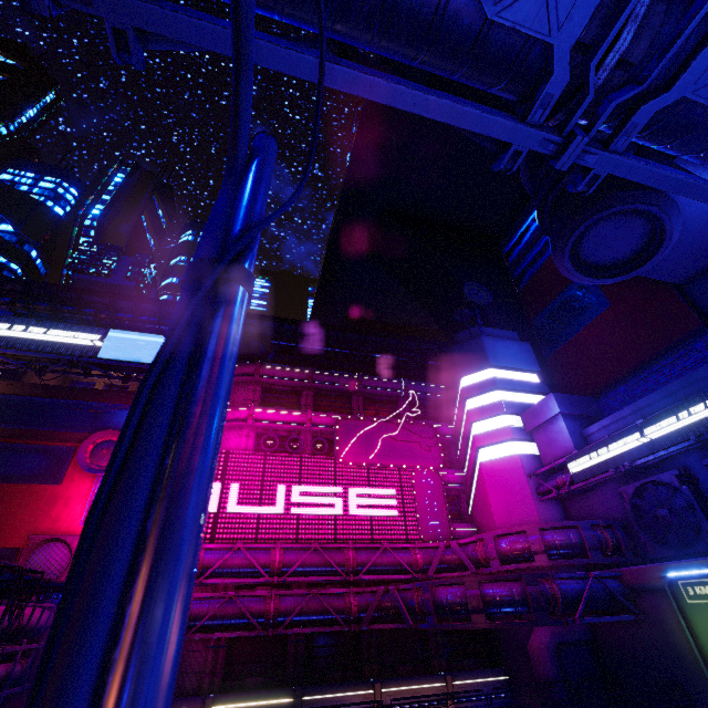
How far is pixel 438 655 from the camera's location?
25109 millimetres

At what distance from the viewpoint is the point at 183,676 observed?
848 inches

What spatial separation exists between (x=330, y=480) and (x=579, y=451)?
1819 centimetres

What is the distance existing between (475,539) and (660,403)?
1470 centimetres

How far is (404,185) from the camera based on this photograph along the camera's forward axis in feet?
171

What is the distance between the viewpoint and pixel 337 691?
21891mm

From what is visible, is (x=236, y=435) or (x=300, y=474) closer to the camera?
(x=300, y=474)

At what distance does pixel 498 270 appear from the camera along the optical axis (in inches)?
2112

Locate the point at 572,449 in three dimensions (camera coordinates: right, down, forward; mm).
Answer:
(16153, 7075, 26172)

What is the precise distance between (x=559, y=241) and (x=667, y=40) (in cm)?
1927

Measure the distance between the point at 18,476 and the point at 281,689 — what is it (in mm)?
28471

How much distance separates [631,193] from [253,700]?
34.5 meters

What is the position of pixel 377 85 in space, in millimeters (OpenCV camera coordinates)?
(226, -2546, 3359)

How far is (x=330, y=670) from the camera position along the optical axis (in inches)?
909

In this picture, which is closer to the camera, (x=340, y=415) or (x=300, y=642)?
(x=300, y=642)

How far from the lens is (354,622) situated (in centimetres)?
2444

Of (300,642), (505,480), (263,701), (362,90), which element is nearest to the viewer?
(362,90)

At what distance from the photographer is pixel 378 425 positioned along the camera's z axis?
32594 millimetres

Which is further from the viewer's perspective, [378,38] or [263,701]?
[263,701]

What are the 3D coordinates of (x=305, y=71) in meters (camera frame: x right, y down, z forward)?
(-0.44, -2.59, 3.25)

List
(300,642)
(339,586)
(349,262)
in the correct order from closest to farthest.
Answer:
(300,642) → (339,586) → (349,262)

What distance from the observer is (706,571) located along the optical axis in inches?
603

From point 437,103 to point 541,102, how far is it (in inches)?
41.7
